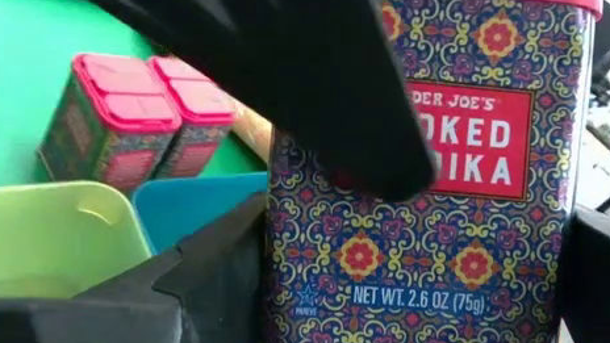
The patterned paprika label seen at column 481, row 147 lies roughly 4 cm from the fingertips.
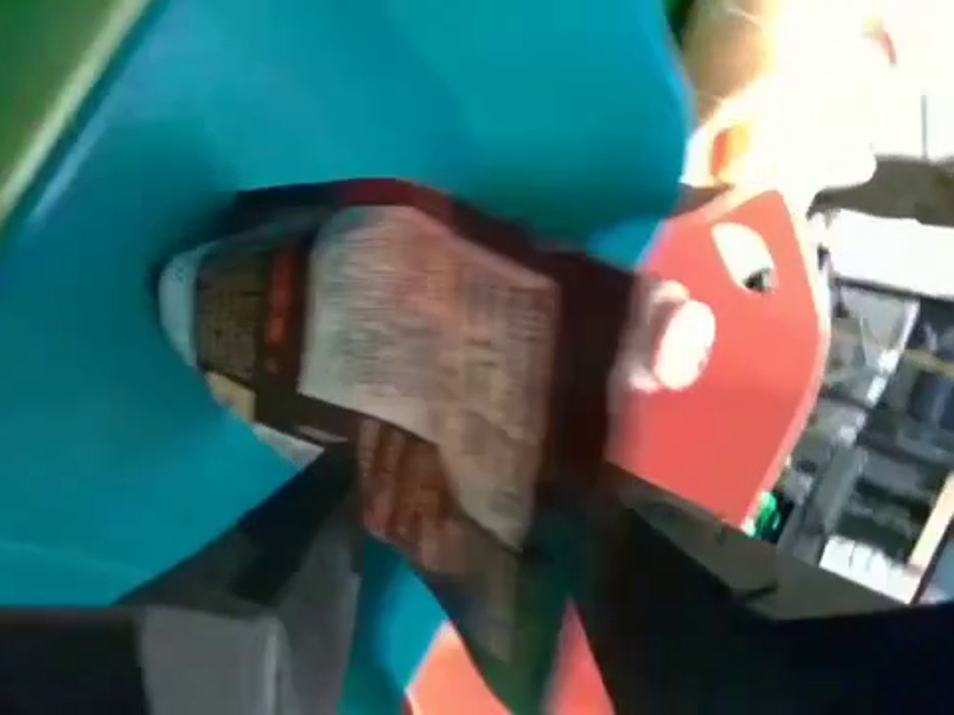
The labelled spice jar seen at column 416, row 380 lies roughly 2 cm from the fingertips.
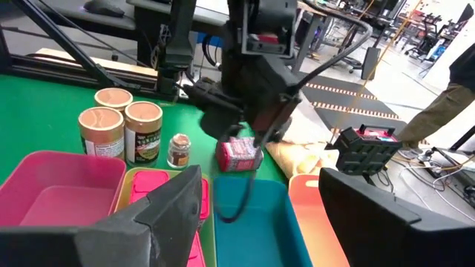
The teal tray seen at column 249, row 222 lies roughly 33 cm from the fingertips.
